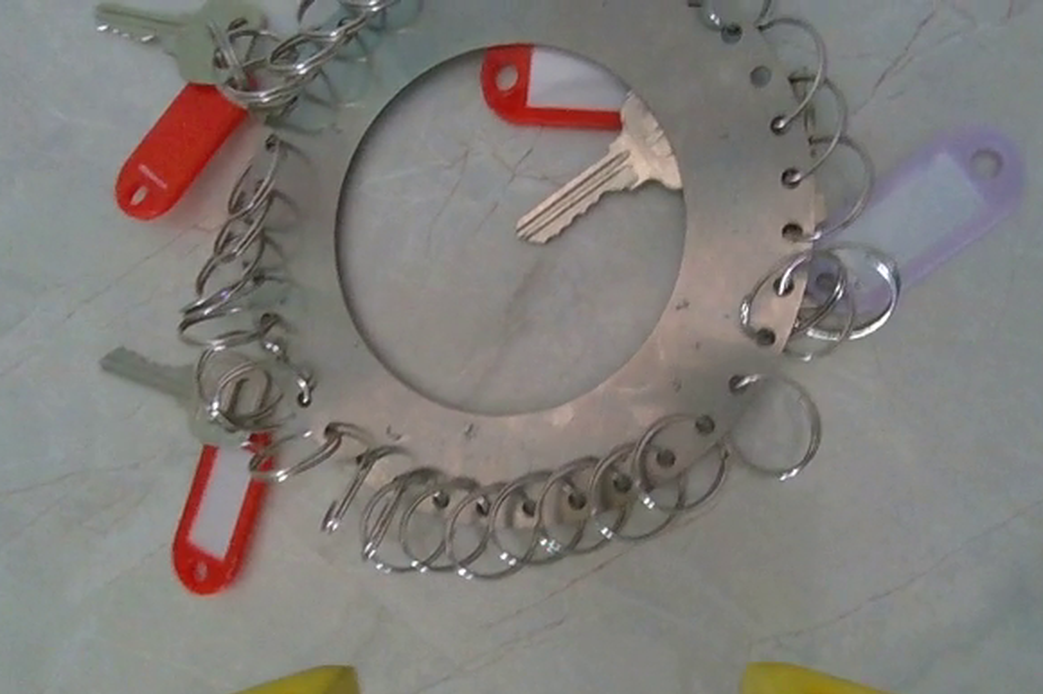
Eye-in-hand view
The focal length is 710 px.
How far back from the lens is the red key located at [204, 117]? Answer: 18.2 cm
